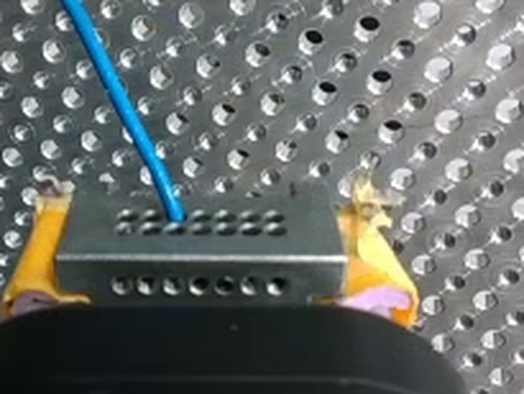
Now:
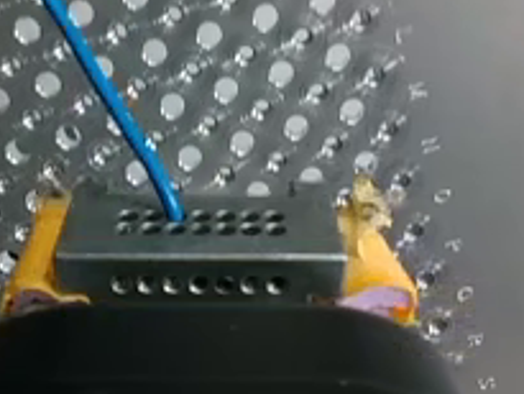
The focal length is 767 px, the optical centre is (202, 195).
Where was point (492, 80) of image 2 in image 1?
out of view
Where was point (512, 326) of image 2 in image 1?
out of view
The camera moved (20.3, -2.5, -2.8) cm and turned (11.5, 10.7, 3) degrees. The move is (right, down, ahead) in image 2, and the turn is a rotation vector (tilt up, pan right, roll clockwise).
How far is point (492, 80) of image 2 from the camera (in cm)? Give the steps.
Same point in image 1: out of view, so can't triangulate
Estimated depth: about 28.7 cm
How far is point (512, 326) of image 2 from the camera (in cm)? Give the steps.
Same point in image 1: out of view, so can't triangulate
Estimated depth: about 32.3 cm
